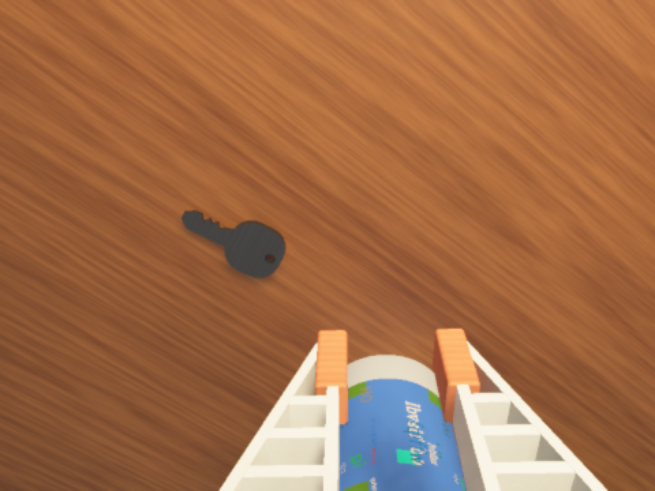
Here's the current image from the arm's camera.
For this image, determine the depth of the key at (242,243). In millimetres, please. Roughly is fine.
209 millimeters
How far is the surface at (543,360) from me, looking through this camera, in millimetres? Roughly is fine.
229 millimeters
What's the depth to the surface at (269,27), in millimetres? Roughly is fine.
178 millimeters
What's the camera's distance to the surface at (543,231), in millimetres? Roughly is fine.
204 millimeters
